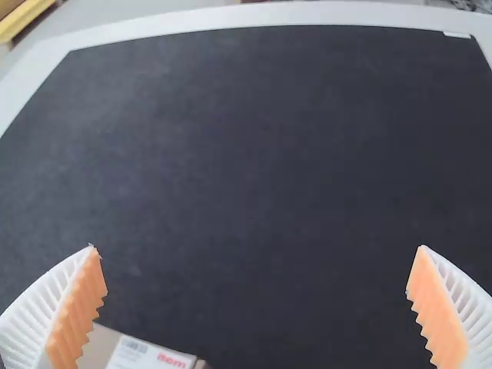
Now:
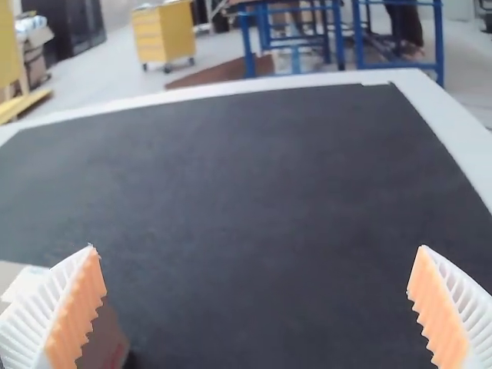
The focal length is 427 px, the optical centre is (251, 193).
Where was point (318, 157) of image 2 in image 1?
[405, 142]
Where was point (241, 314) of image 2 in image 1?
[328, 354]
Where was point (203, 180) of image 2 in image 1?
[285, 160]
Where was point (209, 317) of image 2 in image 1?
[298, 354]
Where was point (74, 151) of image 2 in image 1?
[132, 90]
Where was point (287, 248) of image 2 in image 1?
[373, 276]
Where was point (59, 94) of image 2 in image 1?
out of view
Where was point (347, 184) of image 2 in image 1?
[433, 190]
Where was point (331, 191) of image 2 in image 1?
[418, 198]
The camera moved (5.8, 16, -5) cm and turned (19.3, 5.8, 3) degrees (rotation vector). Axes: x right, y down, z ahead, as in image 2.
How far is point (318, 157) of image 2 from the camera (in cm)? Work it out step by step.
Match in image 1: (405, 142)
Lens distortion: too large to triangulate
Depth ~ 60.3 cm
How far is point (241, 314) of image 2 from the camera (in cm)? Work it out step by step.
Match in image 1: (328, 354)
Lens distortion: too large to triangulate
Depth ~ 35.5 cm
